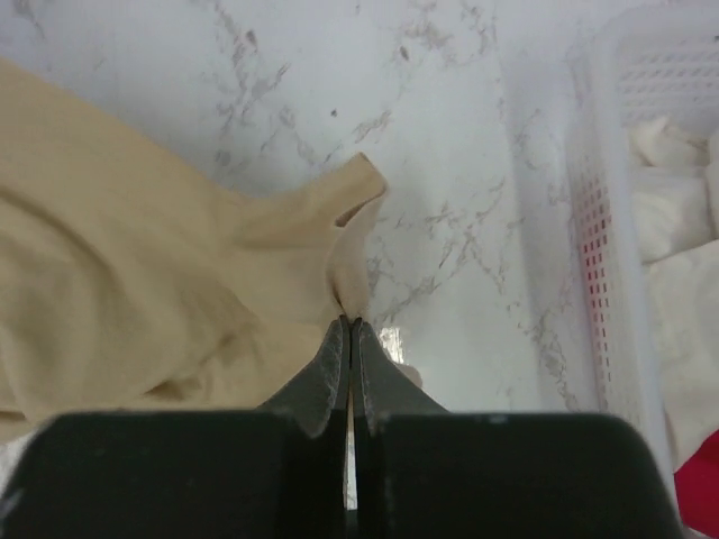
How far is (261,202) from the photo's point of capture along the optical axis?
0.301 metres

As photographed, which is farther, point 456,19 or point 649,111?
point 456,19

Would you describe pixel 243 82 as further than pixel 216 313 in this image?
Yes

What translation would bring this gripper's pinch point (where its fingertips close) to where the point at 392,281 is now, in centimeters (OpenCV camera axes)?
(3.0, -1.2, 19.9)

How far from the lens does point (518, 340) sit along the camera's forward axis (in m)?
0.347

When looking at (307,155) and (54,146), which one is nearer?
(54,146)

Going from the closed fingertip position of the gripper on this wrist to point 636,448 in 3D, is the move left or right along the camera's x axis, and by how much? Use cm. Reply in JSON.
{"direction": "right", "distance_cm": 2.3}

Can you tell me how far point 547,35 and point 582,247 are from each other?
189 millimetres

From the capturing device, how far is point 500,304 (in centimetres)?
35.0

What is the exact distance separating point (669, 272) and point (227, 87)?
0.350m

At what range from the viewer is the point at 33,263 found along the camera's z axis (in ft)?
0.908

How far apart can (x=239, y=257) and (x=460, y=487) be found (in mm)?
285

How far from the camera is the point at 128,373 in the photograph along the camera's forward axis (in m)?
0.288

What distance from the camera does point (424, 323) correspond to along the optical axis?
0.345 metres

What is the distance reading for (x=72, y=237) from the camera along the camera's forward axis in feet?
0.930

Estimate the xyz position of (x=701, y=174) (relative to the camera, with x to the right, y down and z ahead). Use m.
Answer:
(0.238, -0.066, 0.300)

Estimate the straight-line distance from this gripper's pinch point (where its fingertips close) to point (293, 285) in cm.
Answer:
15.8

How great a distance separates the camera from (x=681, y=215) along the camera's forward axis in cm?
27.9

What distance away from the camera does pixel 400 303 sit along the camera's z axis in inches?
13.63

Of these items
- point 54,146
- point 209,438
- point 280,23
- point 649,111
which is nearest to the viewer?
point 209,438

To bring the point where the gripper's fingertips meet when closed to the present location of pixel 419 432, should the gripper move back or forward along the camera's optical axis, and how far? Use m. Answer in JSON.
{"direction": "back", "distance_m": 0.116}

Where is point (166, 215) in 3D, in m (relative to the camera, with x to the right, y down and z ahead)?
(-0.125, -0.037, 0.288)

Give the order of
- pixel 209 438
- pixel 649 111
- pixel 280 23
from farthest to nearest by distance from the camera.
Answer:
pixel 280 23 > pixel 649 111 > pixel 209 438

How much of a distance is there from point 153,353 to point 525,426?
0.302 m

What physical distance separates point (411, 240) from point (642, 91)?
20.1 centimetres

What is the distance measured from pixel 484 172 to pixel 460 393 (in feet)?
0.589

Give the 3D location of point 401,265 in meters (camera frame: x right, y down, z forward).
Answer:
(0.035, -0.004, 0.349)
